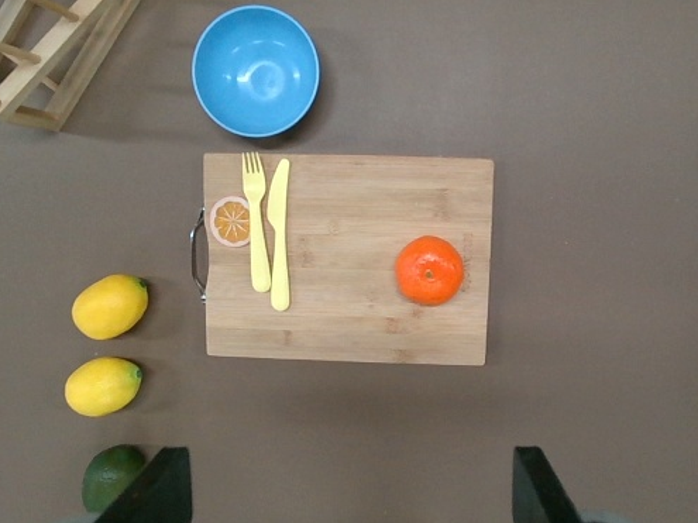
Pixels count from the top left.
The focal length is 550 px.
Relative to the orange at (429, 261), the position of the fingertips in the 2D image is lower.
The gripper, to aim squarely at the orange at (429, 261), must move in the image up.
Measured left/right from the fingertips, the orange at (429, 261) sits 0.052 m right.
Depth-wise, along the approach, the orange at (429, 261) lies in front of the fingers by 0.405 m.
